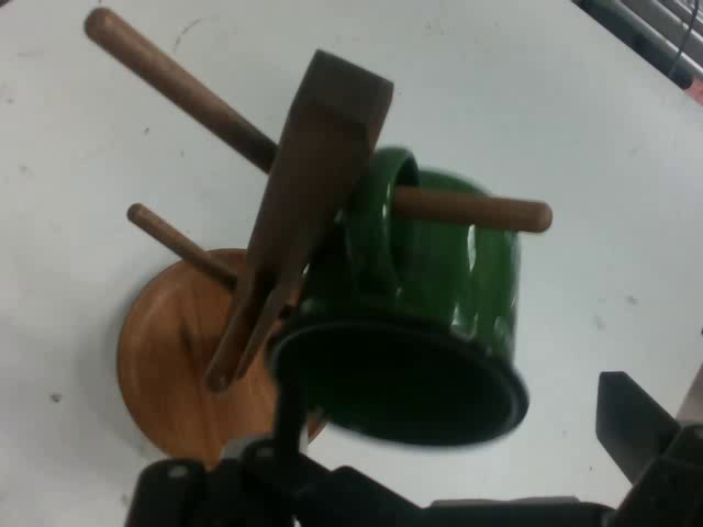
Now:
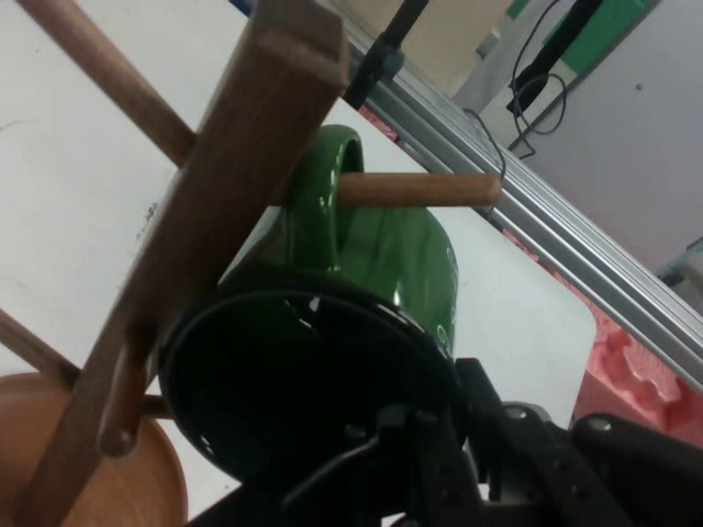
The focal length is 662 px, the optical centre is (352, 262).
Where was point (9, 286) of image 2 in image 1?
[208, 174]
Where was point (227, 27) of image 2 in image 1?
out of view
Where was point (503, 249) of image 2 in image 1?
[683, 108]
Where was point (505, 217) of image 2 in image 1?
[694, 63]
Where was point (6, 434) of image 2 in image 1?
[217, 299]
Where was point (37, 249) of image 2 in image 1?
hidden
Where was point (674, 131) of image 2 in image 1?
out of view
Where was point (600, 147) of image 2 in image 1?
out of view
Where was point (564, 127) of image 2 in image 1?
out of view
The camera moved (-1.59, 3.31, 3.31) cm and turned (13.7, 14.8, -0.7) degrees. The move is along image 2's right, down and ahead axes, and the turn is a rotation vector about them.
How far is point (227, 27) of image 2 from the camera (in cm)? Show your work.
Same point in image 1: out of view, so can't triangulate
Estimated depth ~ 67.2 cm
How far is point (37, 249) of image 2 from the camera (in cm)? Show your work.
Same point in image 1: hidden, so can't triangulate
Estimated depth ~ 44.9 cm
